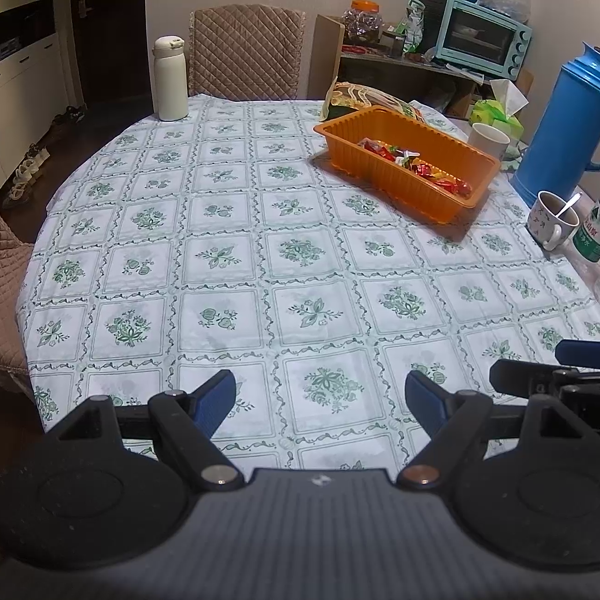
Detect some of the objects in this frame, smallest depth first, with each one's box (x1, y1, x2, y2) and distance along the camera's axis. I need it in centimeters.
white floral mug: [527, 191, 580, 251], 46.1 cm
white thermos bottle: [153, 36, 188, 121], 52.9 cm
white paper cup: [468, 123, 510, 160], 55.2 cm
orange plastic basket: [314, 107, 500, 223], 56.6 cm
green tissue pack: [469, 100, 524, 142], 69.8 cm
plastic jar: [342, 0, 383, 45], 103.6 cm
brown quilted chair: [189, 5, 306, 101], 103.8 cm

